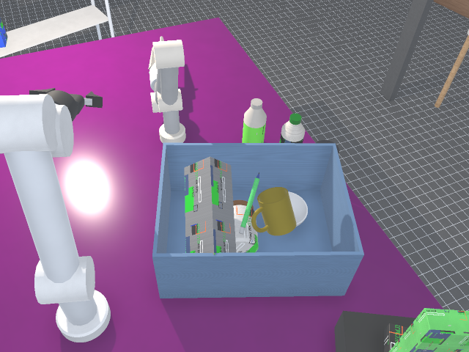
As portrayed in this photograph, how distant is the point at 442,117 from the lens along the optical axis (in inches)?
94.99

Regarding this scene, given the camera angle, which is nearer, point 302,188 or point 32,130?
point 32,130

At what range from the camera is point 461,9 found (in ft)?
10.26

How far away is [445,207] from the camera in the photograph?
2007mm

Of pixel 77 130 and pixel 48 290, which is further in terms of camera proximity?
pixel 77 130

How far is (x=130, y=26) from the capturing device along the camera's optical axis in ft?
9.44

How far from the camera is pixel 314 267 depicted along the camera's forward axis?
88.9 cm

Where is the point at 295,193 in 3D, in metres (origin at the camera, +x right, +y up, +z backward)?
(0.152, -0.044, -1.119)

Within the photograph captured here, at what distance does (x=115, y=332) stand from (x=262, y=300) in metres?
0.31

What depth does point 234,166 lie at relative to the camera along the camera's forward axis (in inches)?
43.01

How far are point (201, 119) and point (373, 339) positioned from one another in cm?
77.8

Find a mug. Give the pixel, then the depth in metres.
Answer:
(275, 212), 0.975 metres

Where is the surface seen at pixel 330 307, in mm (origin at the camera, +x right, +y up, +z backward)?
(205, -282, -967)

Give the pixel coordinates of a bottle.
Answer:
(254, 123)

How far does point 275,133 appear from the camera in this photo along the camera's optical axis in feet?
4.32

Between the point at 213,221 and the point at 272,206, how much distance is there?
0.16 m

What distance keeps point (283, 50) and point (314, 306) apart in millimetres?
2084

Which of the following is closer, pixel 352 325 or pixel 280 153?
pixel 352 325

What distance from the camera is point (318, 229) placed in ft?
3.60
